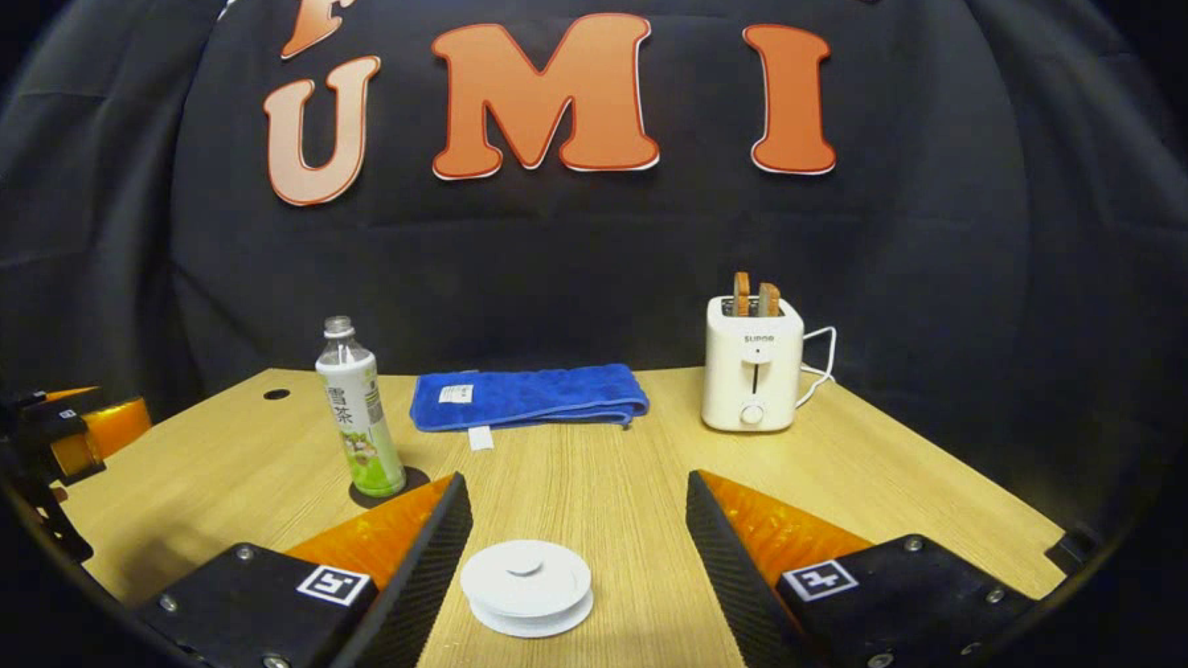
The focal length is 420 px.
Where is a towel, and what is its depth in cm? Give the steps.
Location: (589, 394)
Endpoints: (412, 401), (643, 394)
Size in pixels = √((643 - 412)² + (401 - 394)²) = 231 px
Actual size ≈ 35.4 cm
Distance = focal length · actual size / size in pixels = 420 · 35.4 / 231 = 64.4 cm
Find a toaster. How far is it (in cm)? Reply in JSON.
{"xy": [754, 345], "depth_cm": 48.6}
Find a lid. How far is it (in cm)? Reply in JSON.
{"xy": [524, 577], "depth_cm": 20.9}
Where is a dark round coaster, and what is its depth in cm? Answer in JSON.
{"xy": [413, 474], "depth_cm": 42.1}
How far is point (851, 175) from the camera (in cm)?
66.5
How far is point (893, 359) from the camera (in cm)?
69.2
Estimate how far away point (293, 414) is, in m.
0.551
